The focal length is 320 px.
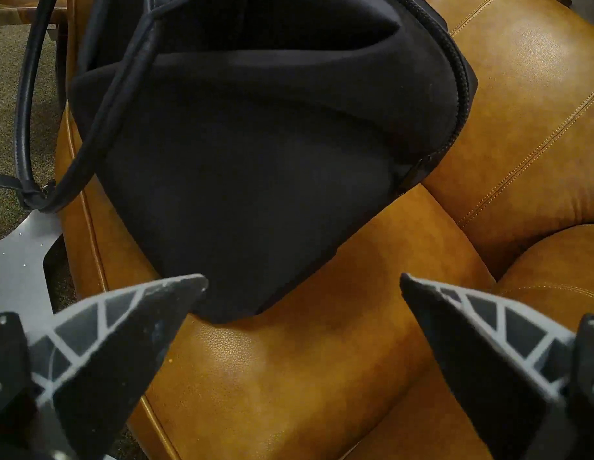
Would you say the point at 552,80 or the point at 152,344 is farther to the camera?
the point at 552,80

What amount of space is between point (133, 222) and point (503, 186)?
0.566 meters

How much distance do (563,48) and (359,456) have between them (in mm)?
707

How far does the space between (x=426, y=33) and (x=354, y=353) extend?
0.870ft

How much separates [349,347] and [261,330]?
85 millimetres

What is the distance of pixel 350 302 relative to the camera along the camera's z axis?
32.4 centimetres

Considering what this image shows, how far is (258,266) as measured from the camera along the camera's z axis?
23.5cm

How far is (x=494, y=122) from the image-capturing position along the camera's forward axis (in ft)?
1.702

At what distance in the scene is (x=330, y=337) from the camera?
0.967 feet

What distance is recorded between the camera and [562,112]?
46.0cm

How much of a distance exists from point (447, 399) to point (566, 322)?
14.5 cm

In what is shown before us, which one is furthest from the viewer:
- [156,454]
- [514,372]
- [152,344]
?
[156,454]

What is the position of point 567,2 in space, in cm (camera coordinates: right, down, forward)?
(117.5, -95.3, 99.5)

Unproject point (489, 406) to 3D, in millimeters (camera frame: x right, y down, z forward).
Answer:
(46, 43, 70)

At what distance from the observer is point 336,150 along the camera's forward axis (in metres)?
0.196

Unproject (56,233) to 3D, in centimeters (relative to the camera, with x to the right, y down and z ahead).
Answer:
(-54.2, 1.6, 66.2)

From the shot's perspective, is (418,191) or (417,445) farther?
(418,191)

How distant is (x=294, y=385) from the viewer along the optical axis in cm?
26.3

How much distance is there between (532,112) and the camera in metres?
0.485

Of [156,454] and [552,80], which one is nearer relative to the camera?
[156,454]

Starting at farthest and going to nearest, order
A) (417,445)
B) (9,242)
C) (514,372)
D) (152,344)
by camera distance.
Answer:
1. (9,242)
2. (417,445)
3. (152,344)
4. (514,372)

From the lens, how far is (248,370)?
10.17 inches

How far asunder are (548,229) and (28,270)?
0.999 meters
